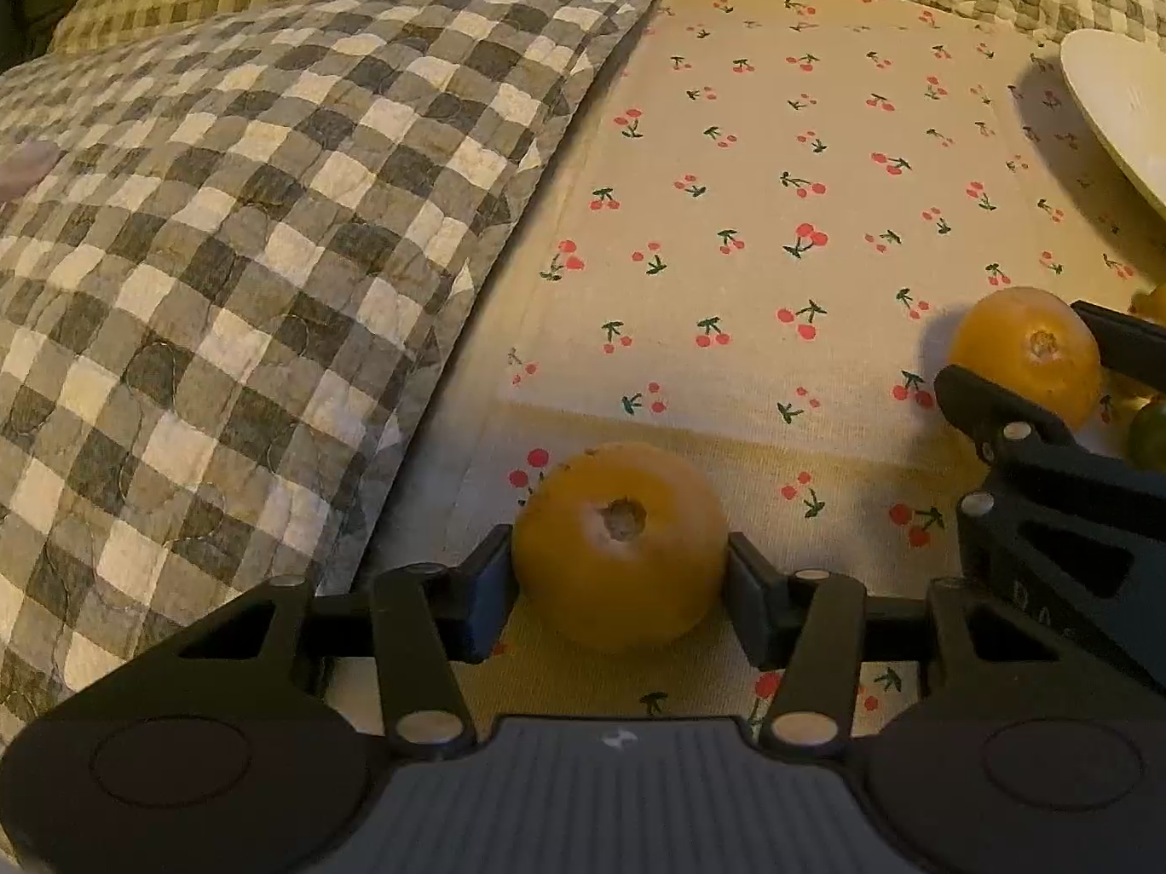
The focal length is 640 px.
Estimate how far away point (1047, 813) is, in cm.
3.9
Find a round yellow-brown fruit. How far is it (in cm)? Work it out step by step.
Location: (620, 538)
Opposite edges: (535, 608), (713, 490)
Span in pixels = sqrt((713 - 535)**2 + (608 - 490)**2) = 214 px
Physical span ~ 4.6 cm
Depth = focal length * physical span / span in pixels = 640 * 4.6 / 214 = 13.8 cm
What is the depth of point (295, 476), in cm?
14.3
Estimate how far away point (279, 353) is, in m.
0.147
